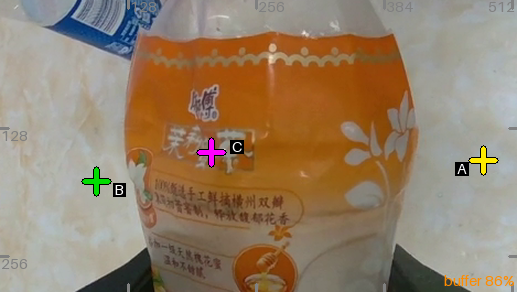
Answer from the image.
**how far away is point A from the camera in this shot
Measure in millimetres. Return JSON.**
{"estimate_mm": 296}

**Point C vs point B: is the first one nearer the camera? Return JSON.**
{"estimate": true}

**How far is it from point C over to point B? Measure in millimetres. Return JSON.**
{"estimate_mm": 383}

